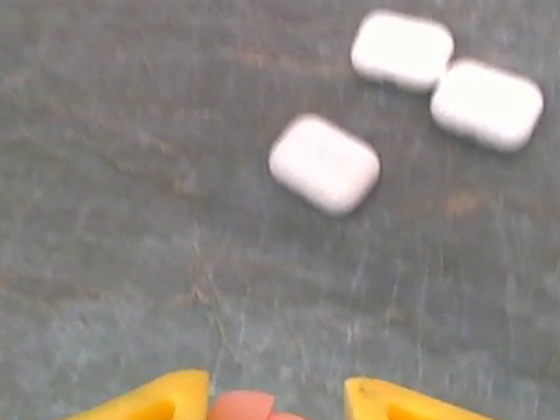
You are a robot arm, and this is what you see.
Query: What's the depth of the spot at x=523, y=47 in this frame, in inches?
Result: Close to 17.5 inches.
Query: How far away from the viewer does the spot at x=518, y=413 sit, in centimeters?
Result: The camera is 35.2 centimeters from the spot at x=518, y=413.
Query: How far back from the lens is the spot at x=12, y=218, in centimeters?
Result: Close to 44.3 centimeters.
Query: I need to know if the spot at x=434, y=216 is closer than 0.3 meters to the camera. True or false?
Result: False
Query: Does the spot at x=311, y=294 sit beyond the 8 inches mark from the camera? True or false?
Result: True
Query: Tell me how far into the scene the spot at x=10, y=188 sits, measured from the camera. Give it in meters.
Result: Close to 0.454 meters.
